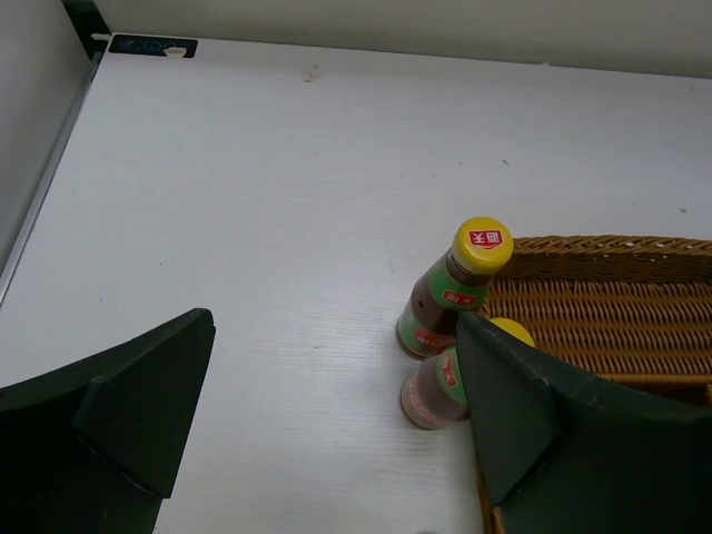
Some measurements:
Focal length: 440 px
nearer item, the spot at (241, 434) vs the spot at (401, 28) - the spot at (241, 434)
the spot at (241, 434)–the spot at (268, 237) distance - 7.6 in
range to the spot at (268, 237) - 17.8 in
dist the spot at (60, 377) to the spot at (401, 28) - 23.3 in
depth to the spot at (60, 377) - 3.4 in
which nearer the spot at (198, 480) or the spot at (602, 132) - the spot at (198, 480)
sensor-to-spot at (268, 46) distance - 22.4 in
